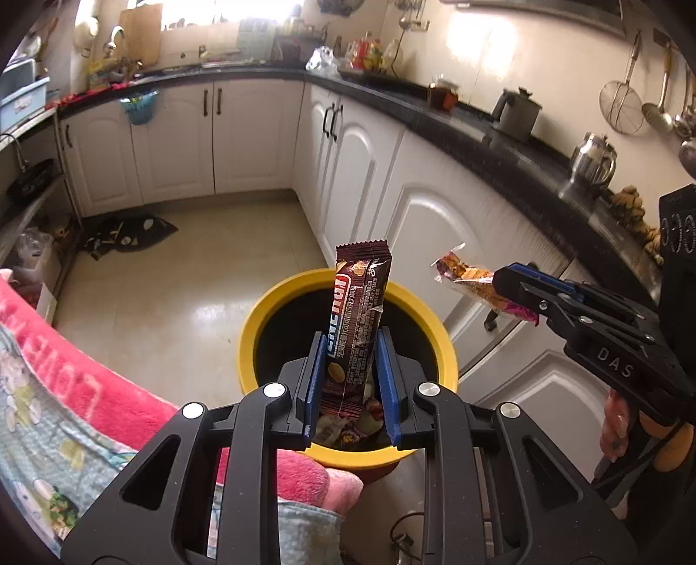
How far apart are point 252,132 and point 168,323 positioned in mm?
903

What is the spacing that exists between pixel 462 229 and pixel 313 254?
2.867 ft

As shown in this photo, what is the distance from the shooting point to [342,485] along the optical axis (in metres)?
0.175

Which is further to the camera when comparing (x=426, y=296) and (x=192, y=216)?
(x=192, y=216)

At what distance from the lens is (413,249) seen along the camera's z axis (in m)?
0.507

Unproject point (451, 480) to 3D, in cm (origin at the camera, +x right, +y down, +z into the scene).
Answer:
(2.2, 4.4, 4.2)

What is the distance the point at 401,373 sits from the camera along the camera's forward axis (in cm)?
8.8

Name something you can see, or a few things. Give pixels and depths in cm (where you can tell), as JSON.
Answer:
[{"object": "dark mat", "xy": [130, 230], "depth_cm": 101.5}, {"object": "pink-edged cartoon cloth", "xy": [65, 382]}, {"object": "brown snack-bar wrapper", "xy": [358, 300], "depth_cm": 10.6}, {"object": "yellow-rimmed trash bin", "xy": [260, 325], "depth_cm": 30.8}]

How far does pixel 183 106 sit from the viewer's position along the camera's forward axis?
2.706 feet

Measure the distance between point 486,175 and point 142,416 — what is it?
18.18 inches

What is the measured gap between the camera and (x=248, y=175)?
4.014 feet

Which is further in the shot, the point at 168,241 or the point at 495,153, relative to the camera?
the point at 168,241

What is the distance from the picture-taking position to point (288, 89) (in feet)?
3.179

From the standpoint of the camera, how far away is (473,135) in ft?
0.991

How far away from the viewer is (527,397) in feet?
0.938

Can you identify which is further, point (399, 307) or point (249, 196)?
point (249, 196)

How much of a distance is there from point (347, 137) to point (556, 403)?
2.583 ft

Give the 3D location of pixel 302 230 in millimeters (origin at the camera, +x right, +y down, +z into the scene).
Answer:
(-222, -224, 1286)
